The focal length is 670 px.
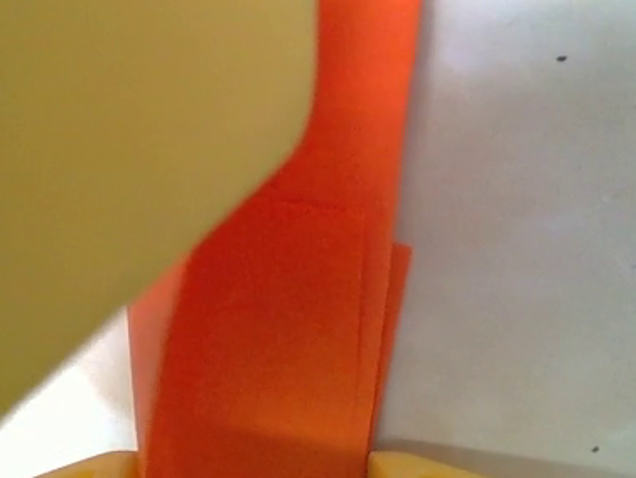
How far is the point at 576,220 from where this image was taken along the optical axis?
0.085 m

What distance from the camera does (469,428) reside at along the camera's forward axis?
0.299 feet

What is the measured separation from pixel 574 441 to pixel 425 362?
0.067 feet

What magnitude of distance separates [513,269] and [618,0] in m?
0.034

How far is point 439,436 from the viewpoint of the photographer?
0.305 feet

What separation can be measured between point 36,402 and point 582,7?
10.8 cm

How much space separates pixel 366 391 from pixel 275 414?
1.4cm

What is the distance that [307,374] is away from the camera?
0.096m

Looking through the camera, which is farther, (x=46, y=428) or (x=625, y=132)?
(x=46, y=428)

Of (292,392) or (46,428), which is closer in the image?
(292,392)

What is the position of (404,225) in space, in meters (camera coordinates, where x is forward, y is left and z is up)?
(0.092, -0.012, 0.002)

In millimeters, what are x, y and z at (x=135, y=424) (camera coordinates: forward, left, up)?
(107, 30, -30)

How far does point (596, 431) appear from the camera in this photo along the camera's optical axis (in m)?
0.086

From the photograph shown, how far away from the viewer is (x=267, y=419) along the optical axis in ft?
0.323

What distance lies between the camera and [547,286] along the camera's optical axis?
3.41 inches

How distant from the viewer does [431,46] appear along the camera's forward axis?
89 millimetres

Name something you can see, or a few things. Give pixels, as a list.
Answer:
- orange paper [289,326]
